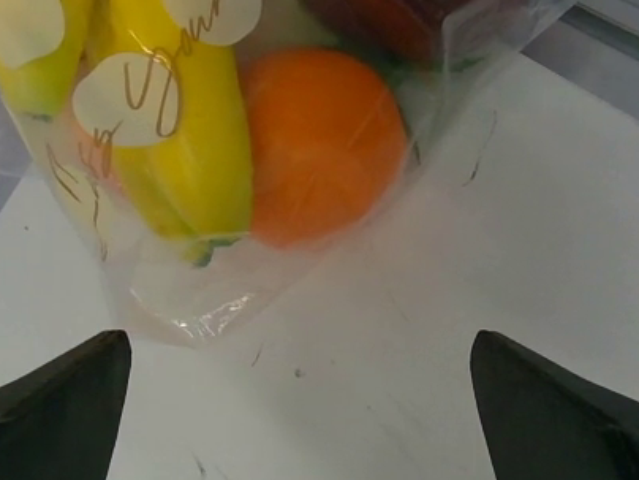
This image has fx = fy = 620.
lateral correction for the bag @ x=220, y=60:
left
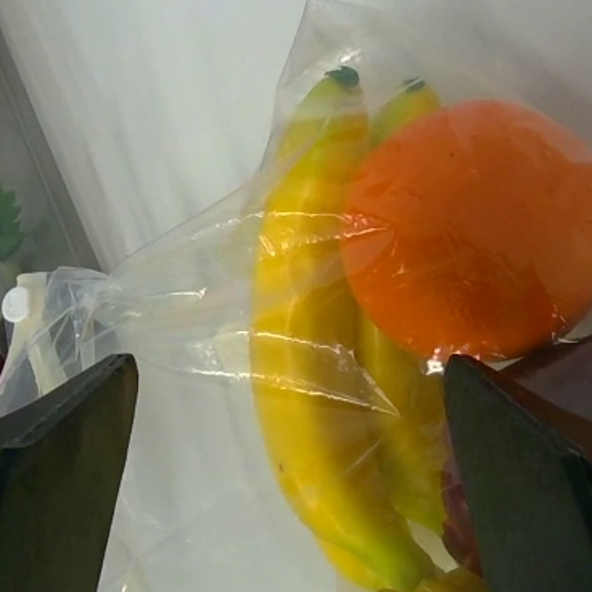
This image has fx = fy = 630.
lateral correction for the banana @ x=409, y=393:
right
